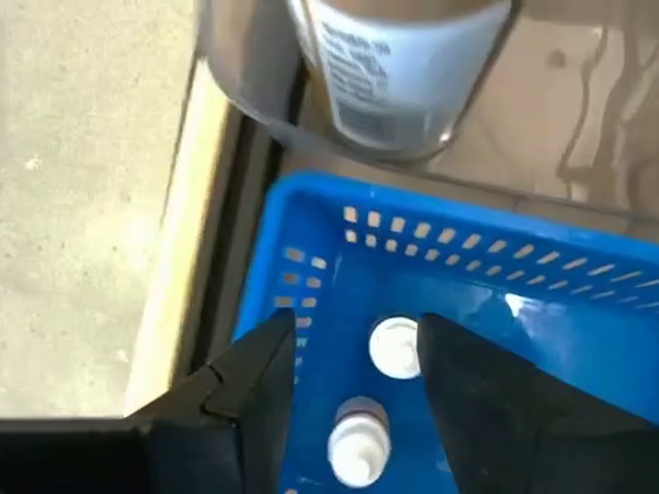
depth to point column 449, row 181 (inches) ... 7
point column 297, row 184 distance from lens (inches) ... 5
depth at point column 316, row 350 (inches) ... 6
